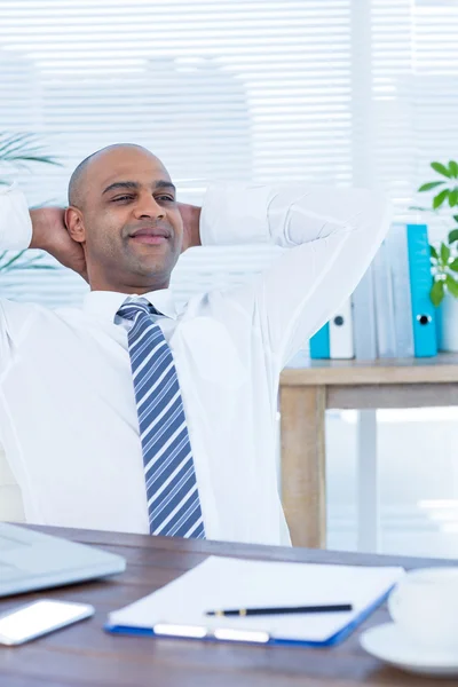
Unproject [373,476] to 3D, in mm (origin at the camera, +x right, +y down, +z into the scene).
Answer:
(429, 395, 3045)

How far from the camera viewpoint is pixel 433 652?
2.41 ft

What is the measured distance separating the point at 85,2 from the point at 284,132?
82cm

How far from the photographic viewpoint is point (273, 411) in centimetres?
196

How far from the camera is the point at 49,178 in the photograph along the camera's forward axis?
11.8ft

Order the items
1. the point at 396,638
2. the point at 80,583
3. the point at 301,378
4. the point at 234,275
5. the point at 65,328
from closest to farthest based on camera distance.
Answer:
the point at 396,638 → the point at 80,583 → the point at 65,328 → the point at 301,378 → the point at 234,275

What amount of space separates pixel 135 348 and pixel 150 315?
169 mm

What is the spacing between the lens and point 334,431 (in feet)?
12.8

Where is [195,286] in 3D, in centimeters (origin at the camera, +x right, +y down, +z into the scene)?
(-11, -19, 348)

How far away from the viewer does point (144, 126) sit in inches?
140

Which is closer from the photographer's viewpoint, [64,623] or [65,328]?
[64,623]

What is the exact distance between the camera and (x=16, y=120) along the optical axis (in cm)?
358

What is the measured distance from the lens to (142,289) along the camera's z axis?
7.27ft

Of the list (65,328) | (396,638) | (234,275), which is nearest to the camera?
(396,638)

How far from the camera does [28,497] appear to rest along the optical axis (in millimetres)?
1880

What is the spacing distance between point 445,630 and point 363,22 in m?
2.96

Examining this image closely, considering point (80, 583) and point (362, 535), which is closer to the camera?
point (80, 583)

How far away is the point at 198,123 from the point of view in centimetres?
353

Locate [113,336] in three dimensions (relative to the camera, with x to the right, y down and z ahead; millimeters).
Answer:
(-227, -15, 2025)

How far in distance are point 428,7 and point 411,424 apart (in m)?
1.47

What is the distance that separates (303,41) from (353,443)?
4.82 ft

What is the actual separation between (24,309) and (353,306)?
127 cm

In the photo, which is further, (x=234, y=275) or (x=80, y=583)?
(x=234, y=275)
